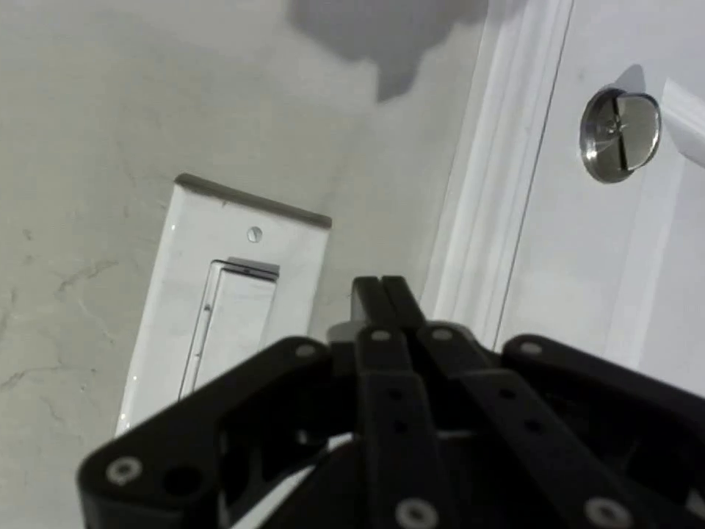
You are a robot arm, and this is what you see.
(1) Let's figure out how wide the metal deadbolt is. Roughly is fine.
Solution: 6 centimeters
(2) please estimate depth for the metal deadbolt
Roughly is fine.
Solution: 36 centimeters
